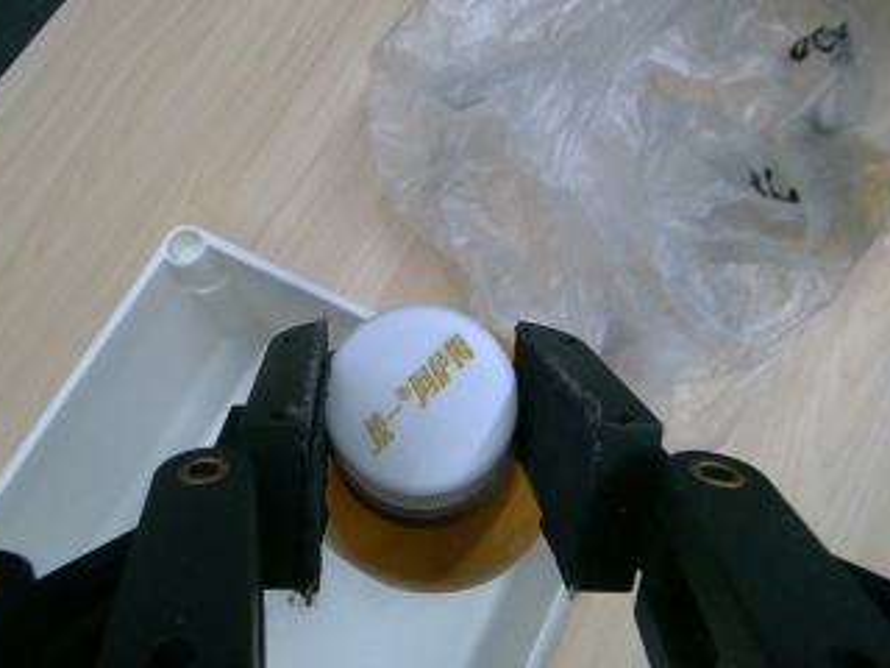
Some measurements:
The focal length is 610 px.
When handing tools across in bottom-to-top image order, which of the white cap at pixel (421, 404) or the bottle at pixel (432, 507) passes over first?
The bottle.
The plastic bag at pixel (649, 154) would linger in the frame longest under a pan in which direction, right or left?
Right.
